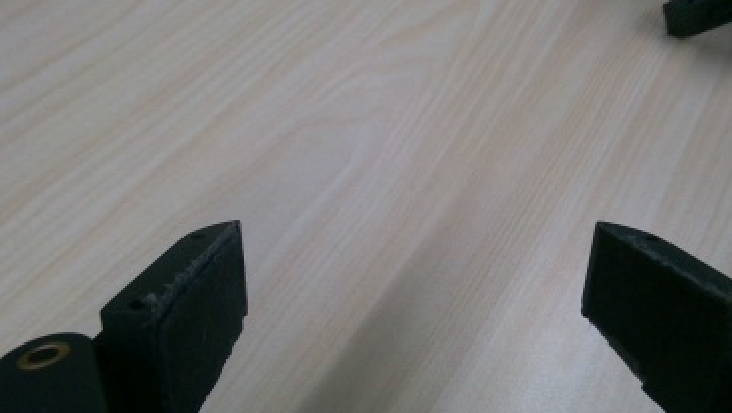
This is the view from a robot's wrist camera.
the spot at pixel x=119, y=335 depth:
6 cm
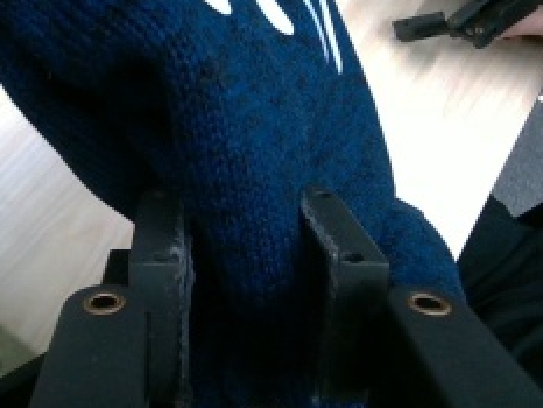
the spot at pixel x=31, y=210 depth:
32 cm
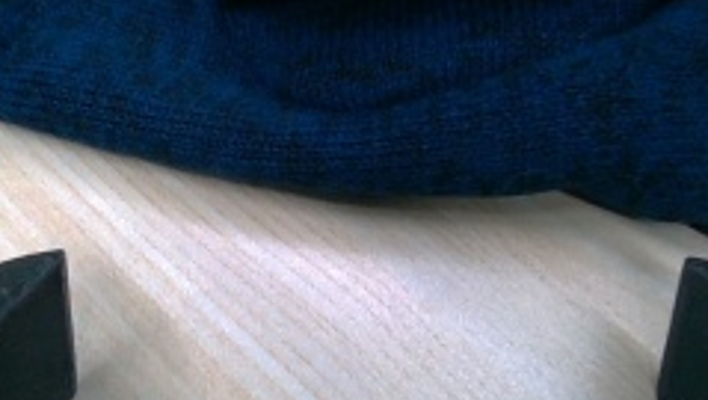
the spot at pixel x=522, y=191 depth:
11 cm
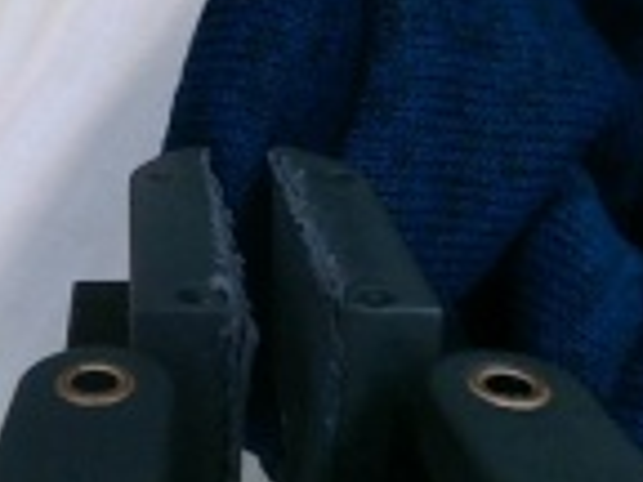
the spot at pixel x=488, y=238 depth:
11 cm
